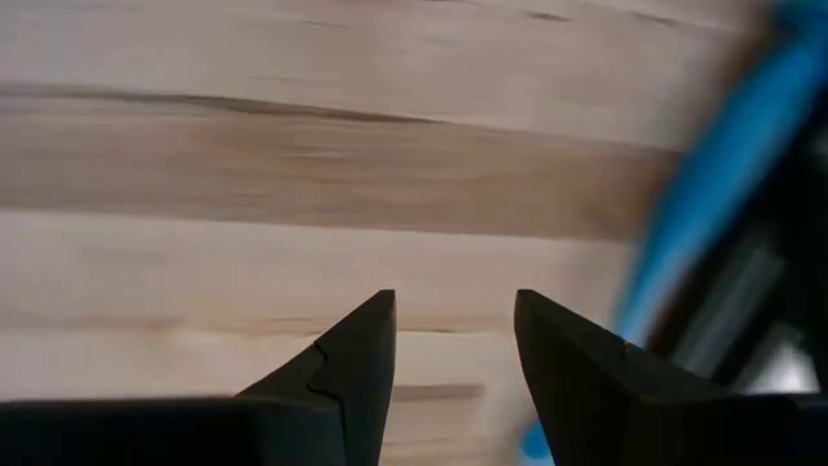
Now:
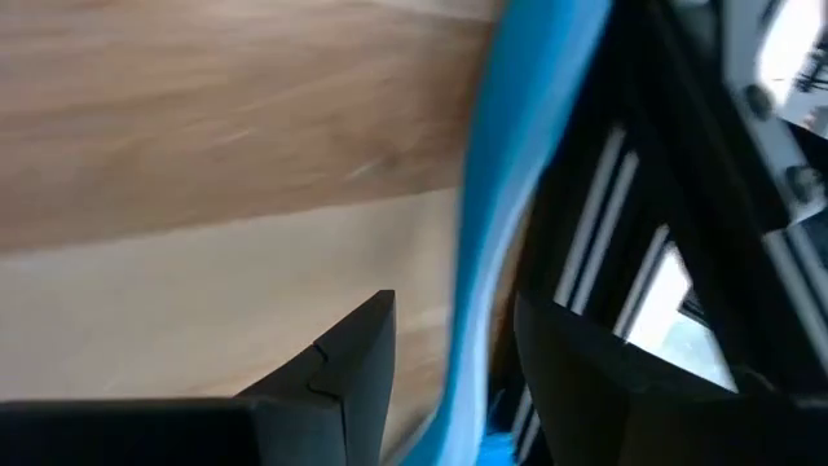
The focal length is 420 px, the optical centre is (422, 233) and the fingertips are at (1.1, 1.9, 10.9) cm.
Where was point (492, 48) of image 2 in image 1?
[682, 168]
